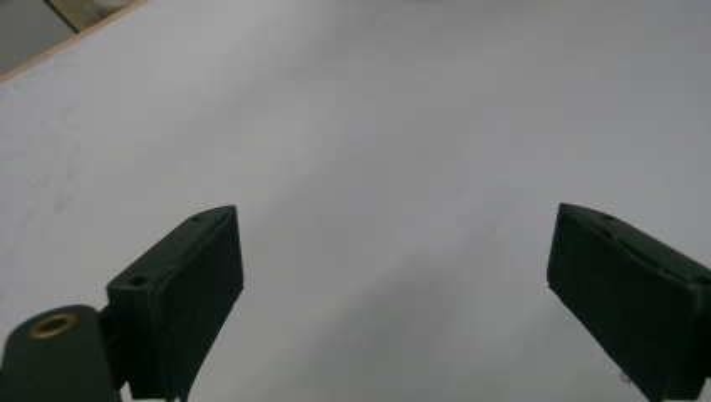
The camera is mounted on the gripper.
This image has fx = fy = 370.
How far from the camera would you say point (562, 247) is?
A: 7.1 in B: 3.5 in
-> B
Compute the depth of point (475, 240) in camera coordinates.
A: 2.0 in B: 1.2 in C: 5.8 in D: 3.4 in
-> C
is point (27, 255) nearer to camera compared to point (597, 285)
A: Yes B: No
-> B
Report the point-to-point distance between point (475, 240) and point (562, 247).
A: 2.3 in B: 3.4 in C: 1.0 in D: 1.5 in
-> A
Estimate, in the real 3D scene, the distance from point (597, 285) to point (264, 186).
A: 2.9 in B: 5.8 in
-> B
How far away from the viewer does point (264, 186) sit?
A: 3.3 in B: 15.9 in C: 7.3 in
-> C
